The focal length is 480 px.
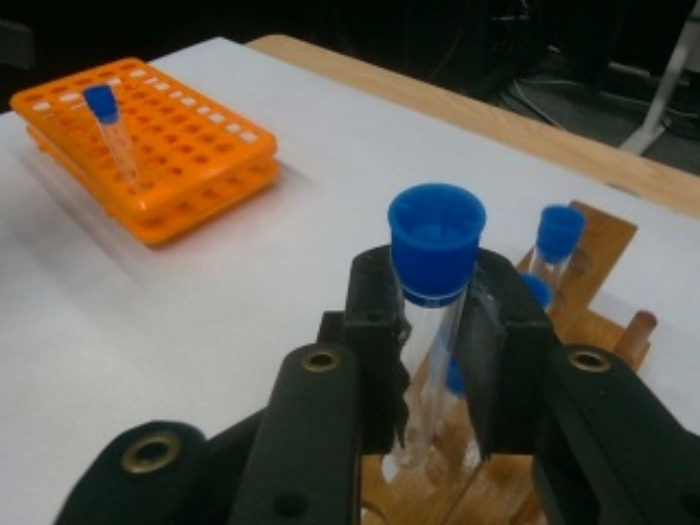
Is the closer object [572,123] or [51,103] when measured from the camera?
[51,103]

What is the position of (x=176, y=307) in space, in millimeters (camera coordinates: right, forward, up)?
(-114, 320, -30)

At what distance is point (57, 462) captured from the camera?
9.87 inches

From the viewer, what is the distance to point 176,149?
377mm

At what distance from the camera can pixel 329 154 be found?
1.449 feet

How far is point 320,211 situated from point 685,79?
6.712ft

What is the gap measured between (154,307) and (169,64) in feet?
1.332

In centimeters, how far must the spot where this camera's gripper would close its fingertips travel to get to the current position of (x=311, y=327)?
19.7

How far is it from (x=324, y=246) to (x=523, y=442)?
0.931 ft

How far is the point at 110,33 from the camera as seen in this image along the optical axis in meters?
1.086

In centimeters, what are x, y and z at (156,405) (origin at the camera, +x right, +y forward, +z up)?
(-10.7, 27.0, -8.0)

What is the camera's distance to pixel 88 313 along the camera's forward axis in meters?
0.320

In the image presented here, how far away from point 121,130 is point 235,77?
0.297 meters

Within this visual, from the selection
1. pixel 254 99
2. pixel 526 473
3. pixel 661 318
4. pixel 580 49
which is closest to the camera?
pixel 526 473

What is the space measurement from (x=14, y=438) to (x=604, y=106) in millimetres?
1998

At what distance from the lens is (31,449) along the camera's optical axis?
0.842ft

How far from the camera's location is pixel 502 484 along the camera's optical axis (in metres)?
0.212

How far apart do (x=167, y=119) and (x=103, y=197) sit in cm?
8.9

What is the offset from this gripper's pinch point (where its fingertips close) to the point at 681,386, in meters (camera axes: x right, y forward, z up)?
(0.171, 0.143, -0.063)

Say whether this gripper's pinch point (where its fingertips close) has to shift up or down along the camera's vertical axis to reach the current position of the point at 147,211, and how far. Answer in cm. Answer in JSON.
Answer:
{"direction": "up", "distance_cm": 4.1}

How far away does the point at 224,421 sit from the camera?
0.260 metres

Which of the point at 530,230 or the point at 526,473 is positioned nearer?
the point at 526,473

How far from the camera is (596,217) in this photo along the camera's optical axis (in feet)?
0.762

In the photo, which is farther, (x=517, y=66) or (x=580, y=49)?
(x=517, y=66)

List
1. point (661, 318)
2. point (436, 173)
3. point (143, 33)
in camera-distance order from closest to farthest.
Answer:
point (661, 318)
point (436, 173)
point (143, 33)

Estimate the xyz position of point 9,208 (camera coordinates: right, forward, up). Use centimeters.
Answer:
(-27.8, 40.6, 4.4)

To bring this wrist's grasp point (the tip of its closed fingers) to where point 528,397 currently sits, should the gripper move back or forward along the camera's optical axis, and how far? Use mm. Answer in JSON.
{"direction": "back", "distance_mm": 38}
